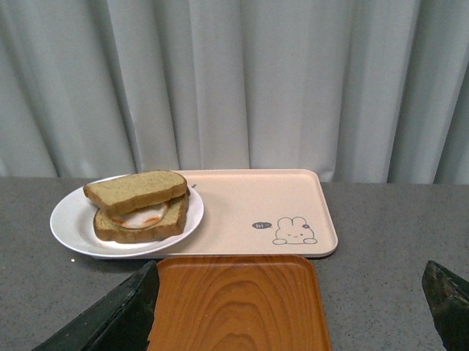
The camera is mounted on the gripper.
- The brown wood-grain tray at pixel <238, 320> within 57 centimetres of the fingers' ends?
A. No
B. Yes
- B
